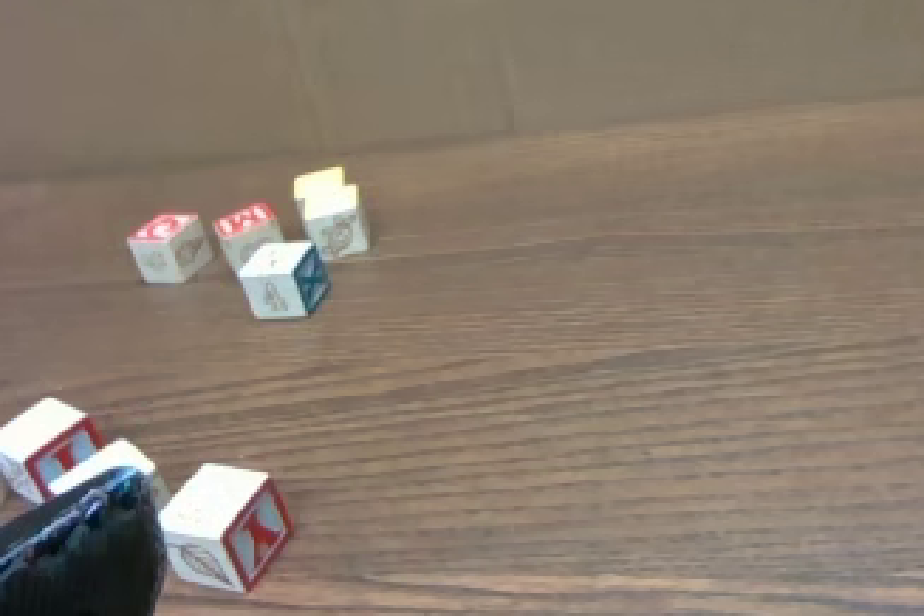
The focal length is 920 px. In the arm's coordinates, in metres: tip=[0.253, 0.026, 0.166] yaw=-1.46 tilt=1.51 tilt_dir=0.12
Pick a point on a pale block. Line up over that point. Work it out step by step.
Pale block: pixel (227, 524)
Where the gripper would land: below the picture
Gap right in the picture: about -0.155 m
Gap up in the picture: about 0.154 m
Picture right, in the arm's axes = (cos(yaw), sin(yaw)) = (cos(-1.46), sin(-1.46)) = (0.111, -0.994)
Picture up, in the arm's axes = (-sin(yaw), cos(yaw)) = (0.994, 0.111)
Move = gap right * picture right + gap up * picture up = -0.155 * (0.111, -0.994) + 0.154 * (0.994, 0.111) = (0.136, 0.171) m
Goal = tip + move = (0.253, 0.026) + (0.136, 0.171) = (0.389, 0.197) m
Length of the move = sqrt(0.136^2 + 0.171^2) = 0.218 m
Lined up already (within 0.02 m)? 0.218 >= 0.02, so no
